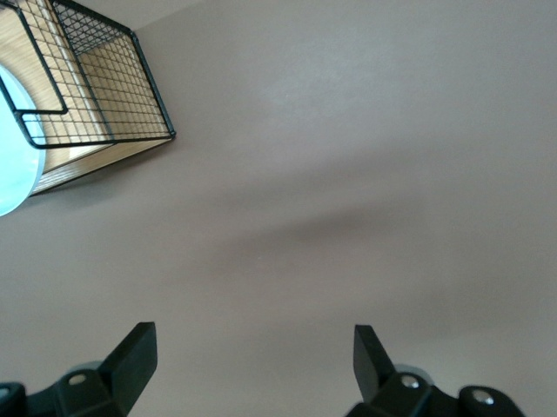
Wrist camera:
Is the gap between the fingertips and the light blue plate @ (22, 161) smaller than 20 centimetres? (Y/N)
N.
